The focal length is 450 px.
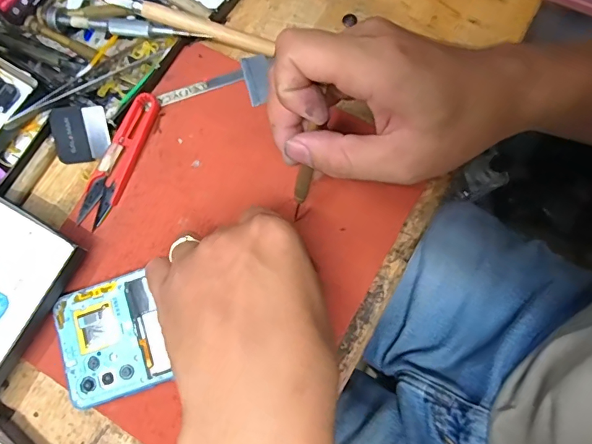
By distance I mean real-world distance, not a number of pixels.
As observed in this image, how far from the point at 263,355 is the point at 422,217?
171 millimetres

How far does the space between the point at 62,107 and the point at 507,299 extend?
0.42 meters

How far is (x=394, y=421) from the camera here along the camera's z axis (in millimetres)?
403

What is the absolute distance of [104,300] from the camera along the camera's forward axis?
11.01 inches

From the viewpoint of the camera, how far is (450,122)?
219 millimetres

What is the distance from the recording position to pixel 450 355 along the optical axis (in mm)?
437

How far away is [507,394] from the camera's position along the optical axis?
0.36 m

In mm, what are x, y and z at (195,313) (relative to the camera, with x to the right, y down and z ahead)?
(-43, 39, 190)

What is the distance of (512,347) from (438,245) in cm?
11.5

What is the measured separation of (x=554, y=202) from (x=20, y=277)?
812 mm

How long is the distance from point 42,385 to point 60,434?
3.3 centimetres

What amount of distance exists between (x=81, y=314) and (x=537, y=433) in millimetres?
331

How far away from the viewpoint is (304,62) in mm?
203

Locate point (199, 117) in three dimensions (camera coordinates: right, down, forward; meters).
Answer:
(-0.069, -0.075, 0.317)

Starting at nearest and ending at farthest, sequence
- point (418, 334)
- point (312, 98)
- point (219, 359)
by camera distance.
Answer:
point (219, 359)
point (312, 98)
point (418, 334)

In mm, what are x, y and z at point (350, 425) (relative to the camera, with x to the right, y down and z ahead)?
(47, 178, 397)

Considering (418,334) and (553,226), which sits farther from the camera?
(553,226)

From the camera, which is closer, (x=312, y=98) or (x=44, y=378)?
(x=312, y=98)

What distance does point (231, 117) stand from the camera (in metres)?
0.32

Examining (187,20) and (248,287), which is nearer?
(248,287)

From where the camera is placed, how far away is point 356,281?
292mm

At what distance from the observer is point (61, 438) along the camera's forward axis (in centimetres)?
27.2

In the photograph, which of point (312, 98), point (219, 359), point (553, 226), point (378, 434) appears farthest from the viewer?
point (553, 226)
